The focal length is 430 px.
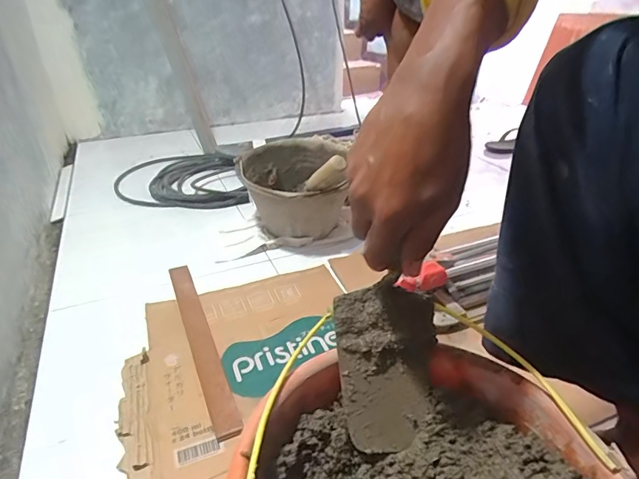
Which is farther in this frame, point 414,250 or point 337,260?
point 337,260

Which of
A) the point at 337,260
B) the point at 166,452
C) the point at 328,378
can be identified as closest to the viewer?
the point at 328,378

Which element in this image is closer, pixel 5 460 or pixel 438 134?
pixel 438 134

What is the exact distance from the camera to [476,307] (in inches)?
28.87

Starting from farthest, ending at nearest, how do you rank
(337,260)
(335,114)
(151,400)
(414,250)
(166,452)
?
(335,114) > (337,260) > (151,400) > (166,452) > (414,250)

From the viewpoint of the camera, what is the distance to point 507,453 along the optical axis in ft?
1.090

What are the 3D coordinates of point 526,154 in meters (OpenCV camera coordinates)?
(0.182, -0.075, 0.377)

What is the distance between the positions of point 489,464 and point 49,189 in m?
1.275

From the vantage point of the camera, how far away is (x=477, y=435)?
0.353m

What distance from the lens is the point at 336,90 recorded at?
1.995 meters

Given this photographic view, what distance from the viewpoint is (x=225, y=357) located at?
25.46 inches

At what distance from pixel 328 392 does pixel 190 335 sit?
36.7 cm

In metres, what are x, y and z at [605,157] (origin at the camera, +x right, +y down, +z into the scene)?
(0.208, -0.060, 0.313)

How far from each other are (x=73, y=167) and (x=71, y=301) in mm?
788

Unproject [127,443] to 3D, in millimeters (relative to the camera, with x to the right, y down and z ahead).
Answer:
(-235, 249, 525)

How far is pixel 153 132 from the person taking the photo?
1.760 metres

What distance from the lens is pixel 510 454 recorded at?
331 millimetres

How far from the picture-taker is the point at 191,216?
1085mm

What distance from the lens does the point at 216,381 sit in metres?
0.608

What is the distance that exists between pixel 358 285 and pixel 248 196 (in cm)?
46.3

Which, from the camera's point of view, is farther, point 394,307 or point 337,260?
point 337,260

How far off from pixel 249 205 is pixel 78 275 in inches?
17.40

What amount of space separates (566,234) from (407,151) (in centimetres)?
18.3
